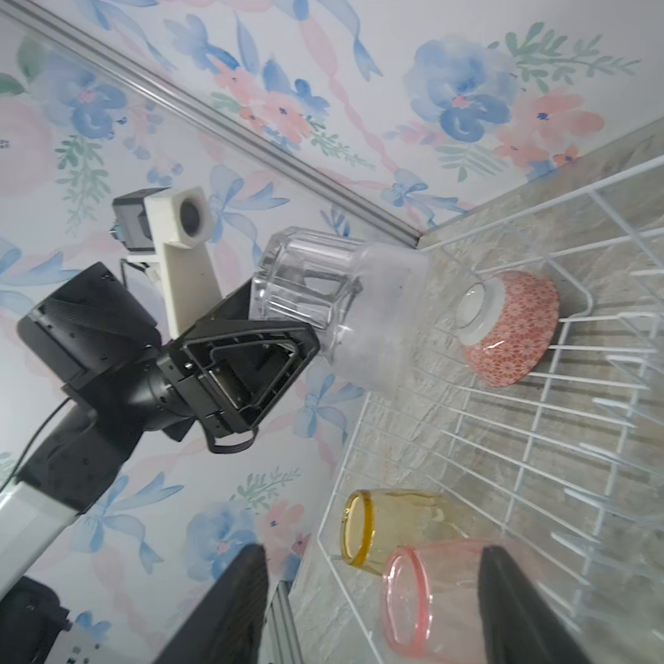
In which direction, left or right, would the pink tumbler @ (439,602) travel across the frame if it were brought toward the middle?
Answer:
Left
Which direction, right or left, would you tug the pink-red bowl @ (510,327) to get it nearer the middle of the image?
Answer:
Left
